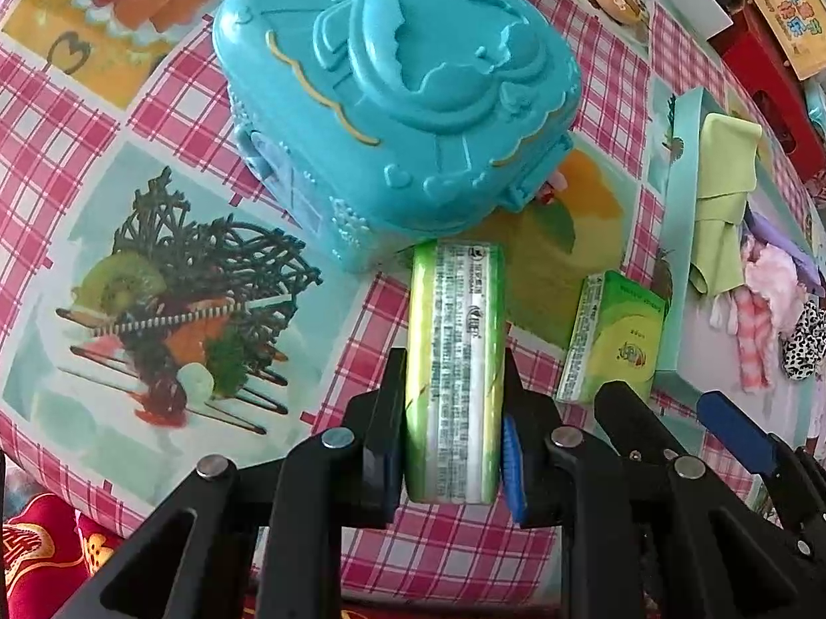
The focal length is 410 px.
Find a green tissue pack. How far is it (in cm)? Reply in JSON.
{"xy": [455, 332], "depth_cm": 9.1}
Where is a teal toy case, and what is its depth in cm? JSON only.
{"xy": [394, 85], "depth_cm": 7.1}
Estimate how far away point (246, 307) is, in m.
0.130
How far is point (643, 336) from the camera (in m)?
0.176
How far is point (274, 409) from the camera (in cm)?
12.5
